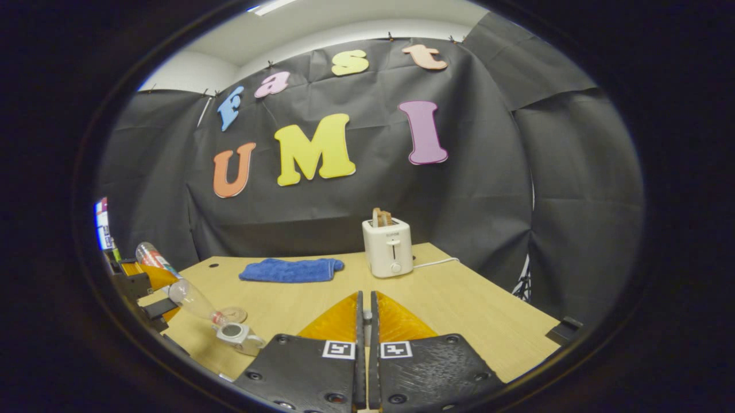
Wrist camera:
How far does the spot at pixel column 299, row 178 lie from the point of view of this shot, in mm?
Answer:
Roughly 765 millimeters.
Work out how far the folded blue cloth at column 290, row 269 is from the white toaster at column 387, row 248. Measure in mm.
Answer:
They're about 366 millimeters apart.
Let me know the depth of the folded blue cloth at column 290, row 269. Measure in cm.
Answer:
It's about 62.3 centimeters away.
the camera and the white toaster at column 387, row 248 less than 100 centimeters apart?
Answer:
yes
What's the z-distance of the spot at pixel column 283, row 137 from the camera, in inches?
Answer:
Its depth is about 29.0 inches.
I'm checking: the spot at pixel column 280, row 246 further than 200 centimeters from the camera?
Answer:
no
